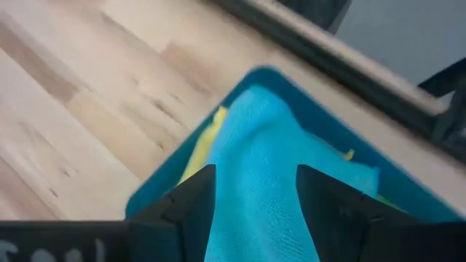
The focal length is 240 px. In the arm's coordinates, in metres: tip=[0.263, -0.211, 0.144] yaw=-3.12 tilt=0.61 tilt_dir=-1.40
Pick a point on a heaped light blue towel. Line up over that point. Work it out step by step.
Heaped light blue towel: pixel (263, 145)
Going straight down, the gripper lands at: (258, 179)
Offset right in the image ≈ 0.005 m
Offset up in the image ≈ 0.026 m
Image right, in the arm's axes = (cos(yaw), sin(yaw)) = (cos(-3.12), sin(-3.12)) = (-1.000, -0.022)
Image up, in the arm's axes = (-sin(yaw), cos(yaw)) = (0.022, -1.000)
Move = offset right * image right + offset up * image up = 0.005 * (-1.000, -0.022) + 0.026 * (0.022, -1.000) = (-0.004, -0.026) m
New position = tip + move = (0.263, -0.211) + (-0.004, -0.026) = (0.259, -0.237) m
Length of the move = sqrt((-0.004)^2 + (-0.026)^2) = 0.026 m
Lined up before moving (within 0.02 m)? 0.026 >= 0.02, so no
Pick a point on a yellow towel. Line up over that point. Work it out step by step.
Yellow towel: pixel (204, 142)
Going straight down, the gripper lands at: (258, 179)
Offset right in the image ≈ -0.043 m
Offset up in the image ≈ 0.031 m
Image right, in the arm's axes = (cos(yaw), sin(yaw)) = (cos(-3.12), sin(-3.12)) = (-1.000, -0.022)
Image up, in the arm's axes = (-sin(yaw), cos(yaw)) = (0.022, -1.000)
Move = offset right * image right + offset up * image up = -0.043 * (-1.000, -0.022) + 0.031 * (0.022, -1.000) = (0.044, -0.030) m
New position = tip + move = (0.263, -0.211) + (0.044, -0.030) = (0.307, -0.241) m
Length of the move = sqrt(0.044^2 + (-0.030)^2) = 0.053 m
Lined up before moving (within 0.02 m)? 0.053 >= 0.02, so no
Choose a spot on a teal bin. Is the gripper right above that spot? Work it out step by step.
Teal bin: pixel (398, 188)
Going straight down, the gripper lands at: (258, 179)
Offset right in the image ≈ 0.122 m
Offset up in the image ≈ -0.008 m
Image right, in the arm's axes = (cos(yaw), sin(yaw)) = (cos(-3.12), sin(-3.12)) = (-1.000, -0.022)
Image up, in the arm's axes = (-sin(yaw), cos(yaw)) = (0.022, -1.000)
Move = offset right * image right + offset up * image up = 0.122 * (-1.000, -0.022) + (-0.008) * (0.022, -1.000) = (-0.122, 0.005) m
New position = tip + move = (0.263, -0.211) + (-0.122, 0.005) = (0.141, -0.206) m
Length of the move = sqrt((-0.122)^2 + 0.005^2) = 0.122 m
Lined up (within 0.02 m)? 0.122 >= 0.02, so no
